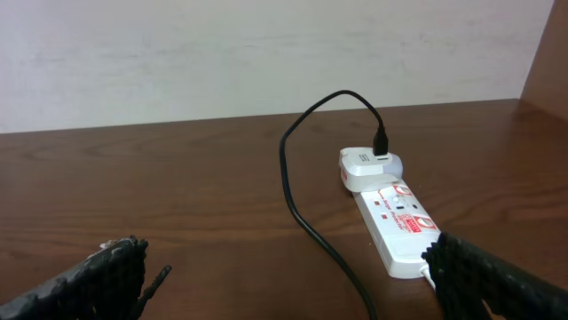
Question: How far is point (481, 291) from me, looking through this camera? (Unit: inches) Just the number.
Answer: 2.8

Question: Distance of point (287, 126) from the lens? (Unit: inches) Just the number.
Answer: 22.5

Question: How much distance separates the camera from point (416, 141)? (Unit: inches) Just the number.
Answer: 19.6

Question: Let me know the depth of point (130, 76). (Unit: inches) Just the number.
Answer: 22.2

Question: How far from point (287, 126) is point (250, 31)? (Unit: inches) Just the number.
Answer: 7.5

